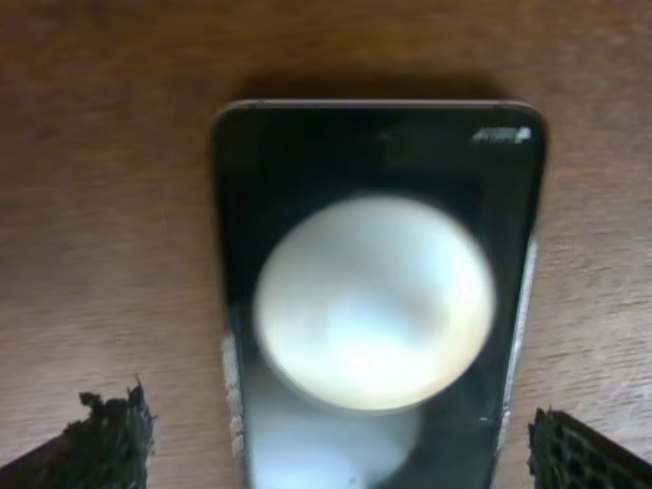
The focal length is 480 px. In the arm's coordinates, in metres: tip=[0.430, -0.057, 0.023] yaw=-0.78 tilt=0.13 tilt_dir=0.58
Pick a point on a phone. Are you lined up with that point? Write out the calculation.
Phone: pixel (309, 154)
Going straight down, the gripper lands at: (344, 366)
Error right in the image ≈ -0.008 m
Error up in the image ≈ 0.052 m
Image right, in the arm's axes = (cos(yaw), sin(yaw)) = (cos(-0.78), sin(-0.78)) = (0.711, -0.703)
Image up, in the arm's axes = (-sin(yaw), cos(yaw)) = (0.703, 0.711)
Move = error right × image right + error up × image up = -0.008 × (0.711, -0.703) + 0.052 × (0.703, 0.711) = (0.031, 0.043) m
New position = tip + move = (0.430, -0.057) + (0.031, 0.043) = (0.461, -0.014) m
Distance to move = √(0.031² + 0.043²) = 0.053 m
Lined up (within 0.02 m)? 0.053 ≥ 0.02, so no
